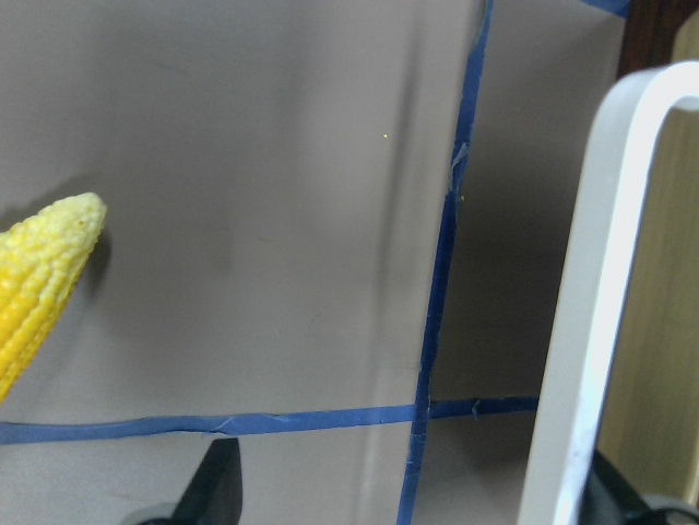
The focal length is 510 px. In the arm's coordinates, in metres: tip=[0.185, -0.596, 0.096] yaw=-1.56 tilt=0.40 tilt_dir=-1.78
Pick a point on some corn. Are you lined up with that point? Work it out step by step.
Corn: pixel (45, 251)
Going straight down, the gripper lands at: (297, 342)
Gap right in the picture ≈ -0.101 m
Gap up in the picture ≈ 0.058 m
Picture right, in the arm's axes = (cos(yaw), sin(yaw)) = (cos(-1.56), sin(-1.56)) = (0.011, -1.000)
Picture up, in the arm's axes = (-sin(yaw), cos(yaw)) = (1.000, 0.011)
Move = gap right × picture right + gap up × picture up = -0.101 × (0.011, -1.000) + 0.058 × (1.000, 0.011) = (0.057, 0.102) m
Goal = tip + move = (0.185, -0.596) + (0.057, 0.102) = (0.242, -0.494) m
Length of the move = √(0.057² + 0.102²) = 0.117 m
Lined up (within 0.02 m)? 0.117 ≥ 0.02, so no
